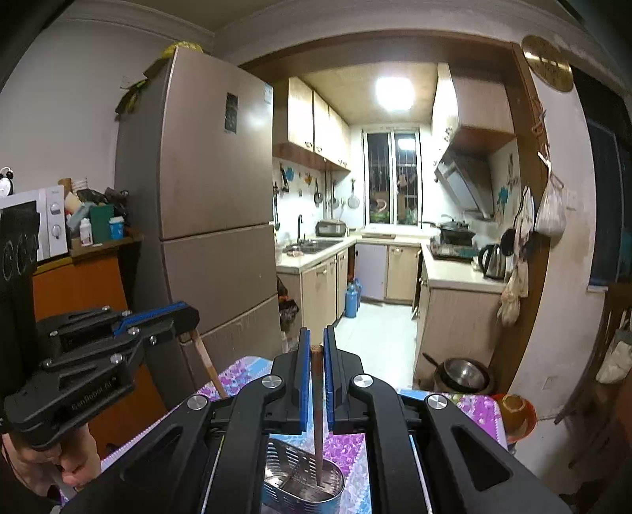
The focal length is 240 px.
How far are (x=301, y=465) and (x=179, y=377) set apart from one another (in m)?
0.765

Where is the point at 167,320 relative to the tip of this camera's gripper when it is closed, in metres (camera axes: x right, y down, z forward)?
(-0.094, -0.005, 0.003)

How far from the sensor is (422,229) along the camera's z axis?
299.6 cm

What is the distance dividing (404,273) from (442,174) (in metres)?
1.203

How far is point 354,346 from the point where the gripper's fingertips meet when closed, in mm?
2034

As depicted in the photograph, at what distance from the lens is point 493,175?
1.392m

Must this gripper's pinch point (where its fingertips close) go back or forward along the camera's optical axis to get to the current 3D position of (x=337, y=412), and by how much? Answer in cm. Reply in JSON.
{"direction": "back", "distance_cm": 6.0}

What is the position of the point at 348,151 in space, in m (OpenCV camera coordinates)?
(0.448, -1.546, 2.912)

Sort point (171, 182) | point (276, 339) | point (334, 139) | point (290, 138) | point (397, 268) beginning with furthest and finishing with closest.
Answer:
1. point (397, 268)
2. point (334, 139)
3. point (290, 138)
4. point (276, 339)
5. point (171, 182)

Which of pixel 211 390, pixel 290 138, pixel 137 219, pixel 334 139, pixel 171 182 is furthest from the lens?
pixel 334 139

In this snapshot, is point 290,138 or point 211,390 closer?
point 211,390

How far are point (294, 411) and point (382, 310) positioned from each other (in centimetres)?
279.3

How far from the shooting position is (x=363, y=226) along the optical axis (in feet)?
10.584

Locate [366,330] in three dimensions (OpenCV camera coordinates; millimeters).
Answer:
(510, 596, 2311)

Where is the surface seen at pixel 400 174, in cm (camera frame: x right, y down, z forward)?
(116.0, -128.8, 297.0)

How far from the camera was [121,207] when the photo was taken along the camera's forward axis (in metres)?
0.696

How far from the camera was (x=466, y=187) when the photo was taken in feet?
5.042

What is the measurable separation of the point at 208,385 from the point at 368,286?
2528mm

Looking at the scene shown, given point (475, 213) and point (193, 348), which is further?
point (475, 213)

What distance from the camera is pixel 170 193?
624 mm

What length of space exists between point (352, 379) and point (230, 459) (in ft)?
0.169

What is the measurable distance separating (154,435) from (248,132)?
104.1 centimetres

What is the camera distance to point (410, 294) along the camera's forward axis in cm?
272.5

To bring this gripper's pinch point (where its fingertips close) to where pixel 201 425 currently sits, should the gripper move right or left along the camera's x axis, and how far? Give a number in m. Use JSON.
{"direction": "left", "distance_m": 0.033}

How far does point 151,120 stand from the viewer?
1.903 ft

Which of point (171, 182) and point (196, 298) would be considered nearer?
point (171, 182)

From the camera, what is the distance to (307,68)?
3.682 ft
